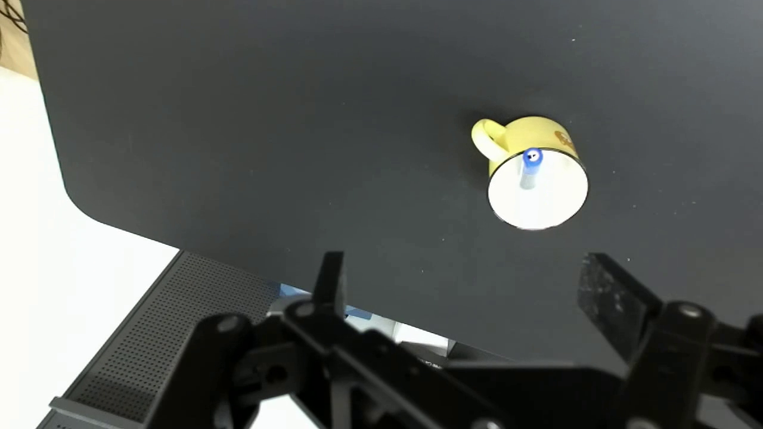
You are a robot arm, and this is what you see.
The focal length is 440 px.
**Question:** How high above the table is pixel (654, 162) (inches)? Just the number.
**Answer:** 0.0

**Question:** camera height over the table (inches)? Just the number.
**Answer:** 17.9

